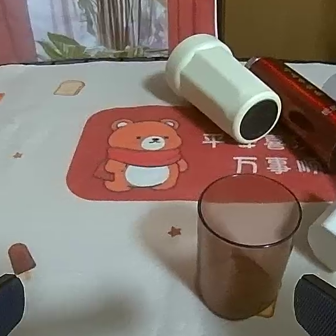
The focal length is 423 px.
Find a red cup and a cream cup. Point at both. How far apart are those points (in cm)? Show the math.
Red cup: at (311, 113), depth: about 43.2 cm
Cream cup: at (221, 93), depth: about 44.9 cm
Difference across the image: about 10.0 cm
Depth difference = 44.9 - 43.2 = 1.7 cm
Distance = sqrt(difference across the image^2 + depth difference^2) = sqrt(10.0^2 + 1.7^2) = 10.1 cm
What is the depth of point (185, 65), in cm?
49.0
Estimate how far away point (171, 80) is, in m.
0.514
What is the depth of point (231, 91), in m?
0.442
